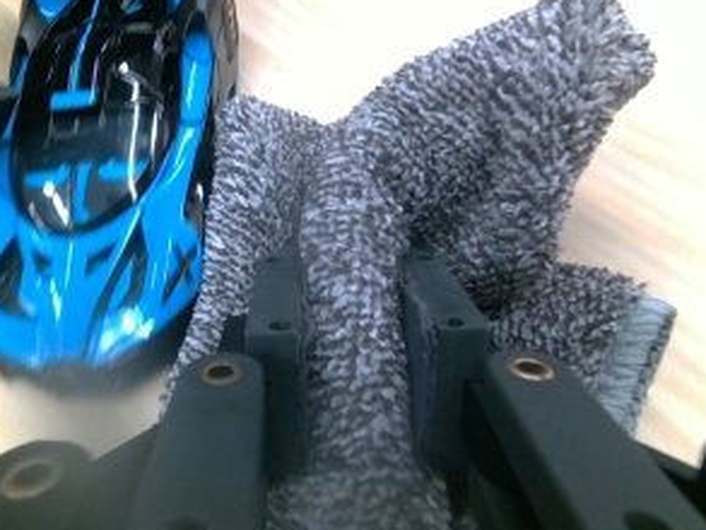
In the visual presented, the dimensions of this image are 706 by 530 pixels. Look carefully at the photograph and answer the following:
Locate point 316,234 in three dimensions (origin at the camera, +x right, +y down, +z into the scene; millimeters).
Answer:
(-6, -5, 90)

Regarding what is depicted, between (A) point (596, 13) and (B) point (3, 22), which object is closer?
(A) point (596, 13)

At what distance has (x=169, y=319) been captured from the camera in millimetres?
100

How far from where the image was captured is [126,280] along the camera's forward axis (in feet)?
0.378

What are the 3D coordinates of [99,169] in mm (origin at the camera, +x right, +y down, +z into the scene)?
(-63, -24, 125)

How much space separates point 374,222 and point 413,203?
0.011 metres

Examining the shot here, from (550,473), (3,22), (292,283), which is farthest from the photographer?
(3,22)

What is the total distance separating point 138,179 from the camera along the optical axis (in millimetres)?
124

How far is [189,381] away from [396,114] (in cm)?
5.9

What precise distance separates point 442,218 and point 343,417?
4.3 centimetres

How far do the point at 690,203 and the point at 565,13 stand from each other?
85 mm

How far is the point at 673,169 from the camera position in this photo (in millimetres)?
155

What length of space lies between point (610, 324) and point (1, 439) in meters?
0.134

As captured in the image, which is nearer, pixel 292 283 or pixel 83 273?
pixel 292 283

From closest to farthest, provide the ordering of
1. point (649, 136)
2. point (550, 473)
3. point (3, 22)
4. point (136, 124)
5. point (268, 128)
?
point (550, 473)
point (268, 128)
point (136, 124)
point (649, 136)
point (3, 22)

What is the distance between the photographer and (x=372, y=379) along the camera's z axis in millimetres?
79

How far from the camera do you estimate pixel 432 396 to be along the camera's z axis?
7.5 cm

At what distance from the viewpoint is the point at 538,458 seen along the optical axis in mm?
55

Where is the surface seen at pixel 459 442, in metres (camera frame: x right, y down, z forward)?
(0.015, 0.025, 0.077)

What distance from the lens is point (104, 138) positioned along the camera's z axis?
0.420 feet

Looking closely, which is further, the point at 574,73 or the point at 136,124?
the point at 136,124

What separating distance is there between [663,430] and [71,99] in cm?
16.2

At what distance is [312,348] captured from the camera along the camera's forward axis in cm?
8.1
